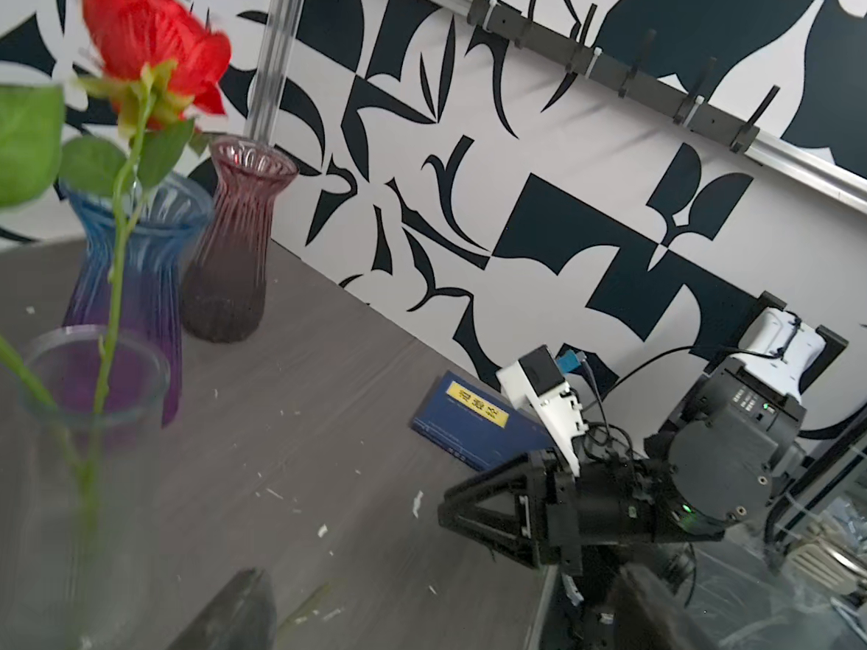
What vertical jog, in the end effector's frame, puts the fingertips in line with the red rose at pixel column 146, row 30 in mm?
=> Up by 98 millimetres
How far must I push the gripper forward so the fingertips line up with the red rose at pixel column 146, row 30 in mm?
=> About 253 millimetres
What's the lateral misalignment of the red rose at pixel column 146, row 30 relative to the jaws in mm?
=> Left by 158 millimetres
